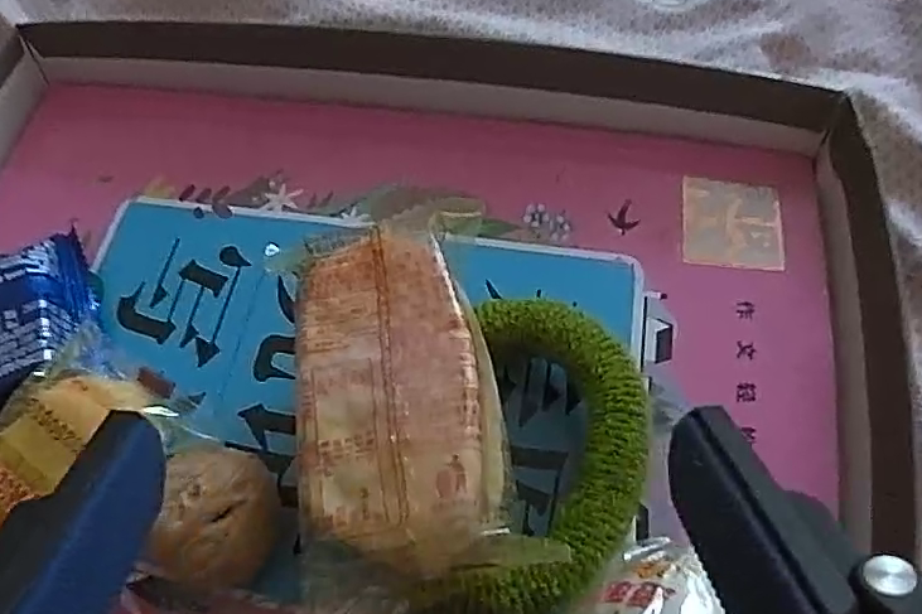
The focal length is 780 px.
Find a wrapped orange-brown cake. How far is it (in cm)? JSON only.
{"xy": [392, 416], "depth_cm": 15.5}
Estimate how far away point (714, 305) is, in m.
0.211
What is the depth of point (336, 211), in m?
0.240
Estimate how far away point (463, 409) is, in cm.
15.4
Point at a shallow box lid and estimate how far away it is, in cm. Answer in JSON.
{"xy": [859, 214], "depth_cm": 20.3}
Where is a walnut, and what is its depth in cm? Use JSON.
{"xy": [210, 517], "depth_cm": 16.0}
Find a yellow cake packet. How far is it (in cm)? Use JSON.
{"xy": [27, 454], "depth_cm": 16.0}
